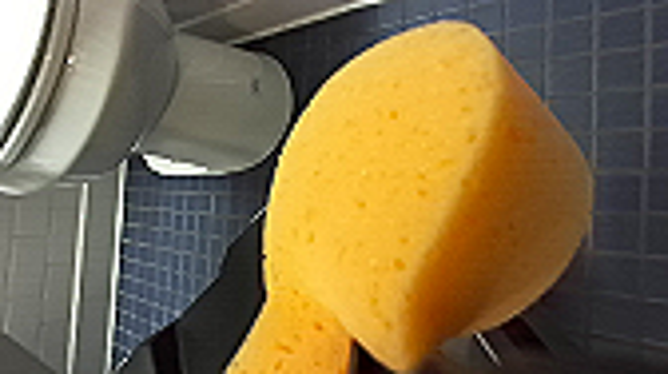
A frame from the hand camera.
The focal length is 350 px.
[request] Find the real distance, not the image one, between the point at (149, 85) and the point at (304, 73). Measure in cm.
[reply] 33.7 cm
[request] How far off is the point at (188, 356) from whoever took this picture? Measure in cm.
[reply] 49.4 cm
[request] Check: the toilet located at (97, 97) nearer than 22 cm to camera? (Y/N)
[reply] N
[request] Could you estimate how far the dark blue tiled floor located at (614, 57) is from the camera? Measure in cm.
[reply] 44.0 cm
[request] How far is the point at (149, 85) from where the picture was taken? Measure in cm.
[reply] 45.5 cm
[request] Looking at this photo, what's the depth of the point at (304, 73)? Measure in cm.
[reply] 71.5 cm
